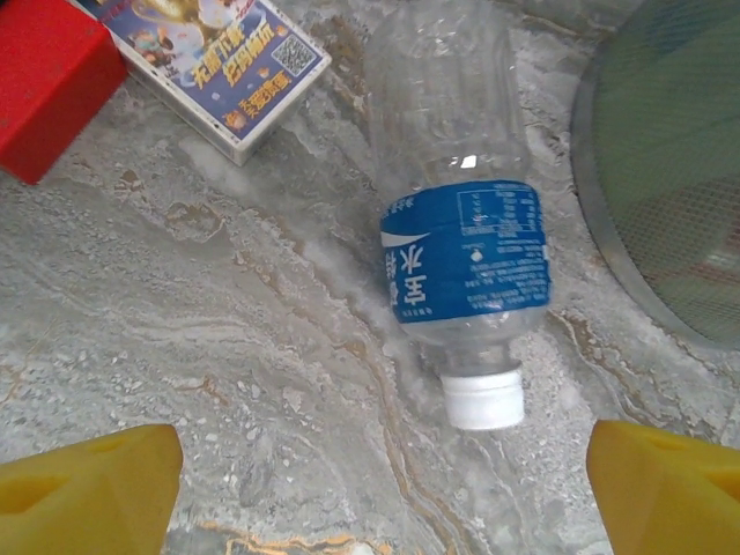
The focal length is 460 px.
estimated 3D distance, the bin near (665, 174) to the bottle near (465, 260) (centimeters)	11.0
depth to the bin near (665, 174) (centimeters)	19.4
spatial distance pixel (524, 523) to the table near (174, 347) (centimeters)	17.6
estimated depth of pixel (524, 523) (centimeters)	21.1
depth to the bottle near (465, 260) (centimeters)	15.4
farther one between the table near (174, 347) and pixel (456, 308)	table near (174, 347)
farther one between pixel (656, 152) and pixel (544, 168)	pixel (544, 168)
